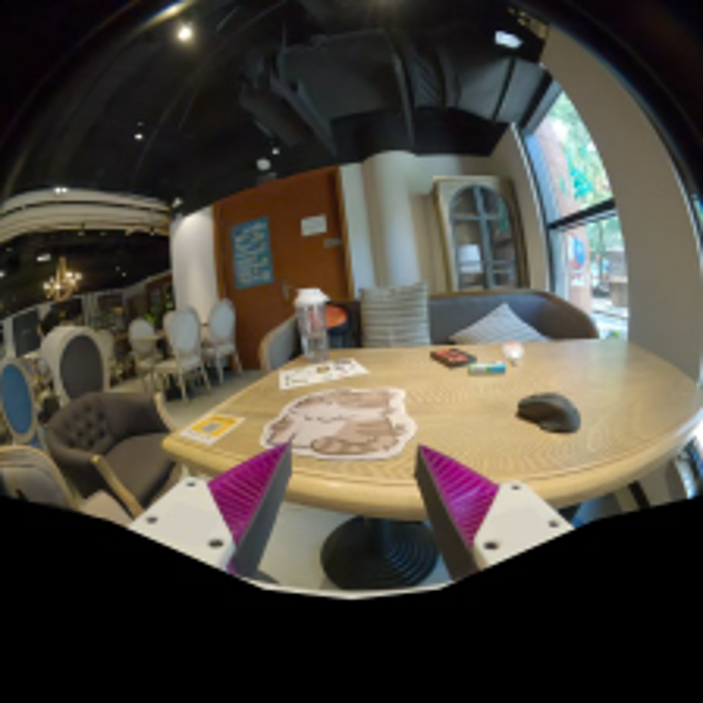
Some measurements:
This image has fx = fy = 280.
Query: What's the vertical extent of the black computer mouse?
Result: 3.6 cm
